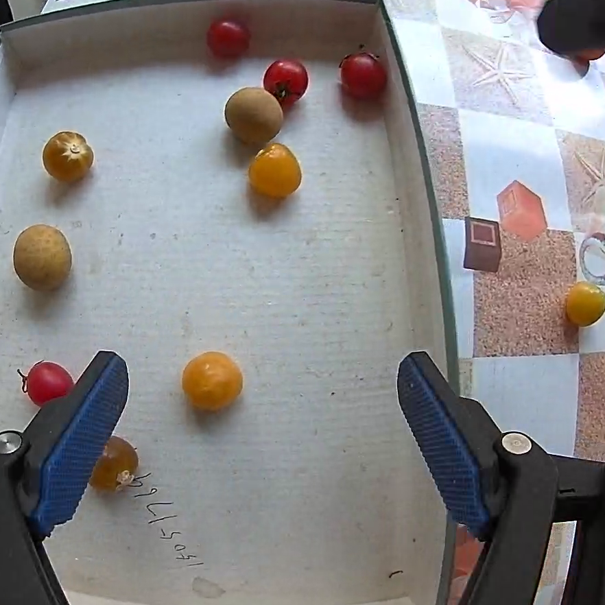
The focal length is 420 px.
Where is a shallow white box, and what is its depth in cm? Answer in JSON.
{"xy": [424, 187], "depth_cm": 15.5}
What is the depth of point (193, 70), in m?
0.204
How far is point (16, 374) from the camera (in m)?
0.160
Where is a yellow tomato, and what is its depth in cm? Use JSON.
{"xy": [212, 381], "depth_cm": 14.4}
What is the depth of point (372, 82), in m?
0.185
